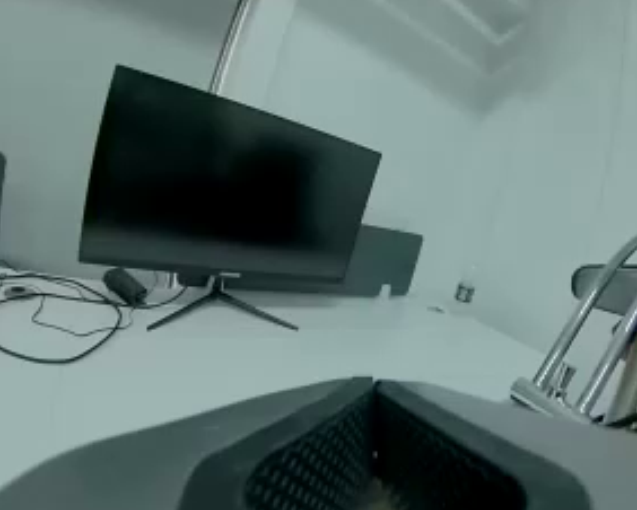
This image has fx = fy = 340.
Which object has the greater depth, the spot at pixel x=240, y=436 or the spot at pixel x=559, y=150? The spot at pixel x=559, y=150
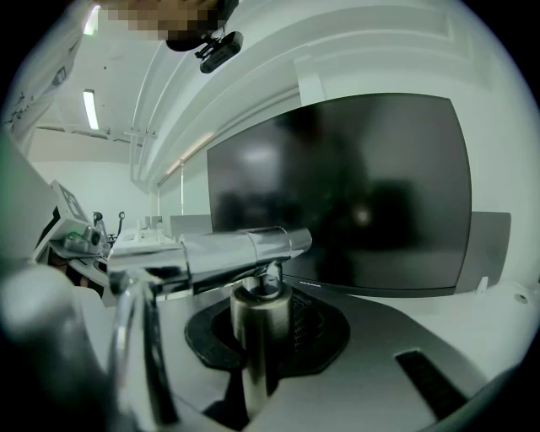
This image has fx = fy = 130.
Which object has the greater depth, the spot at pixel x=202, y=163 or the spot at pixel x=183, y=186? The spot at pixel x=183, y=186
